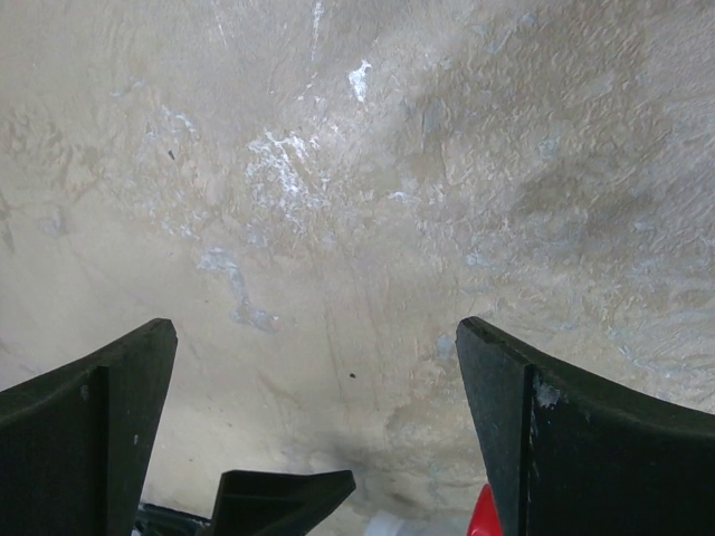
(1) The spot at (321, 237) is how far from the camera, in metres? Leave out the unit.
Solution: 0.210
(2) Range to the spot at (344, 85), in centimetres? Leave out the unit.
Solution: 16.4
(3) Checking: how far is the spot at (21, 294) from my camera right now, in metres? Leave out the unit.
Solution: 0.419
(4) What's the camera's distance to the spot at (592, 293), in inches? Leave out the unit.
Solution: 6.7
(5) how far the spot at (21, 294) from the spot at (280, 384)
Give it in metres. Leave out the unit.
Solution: 0.293
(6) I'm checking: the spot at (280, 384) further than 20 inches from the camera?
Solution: no
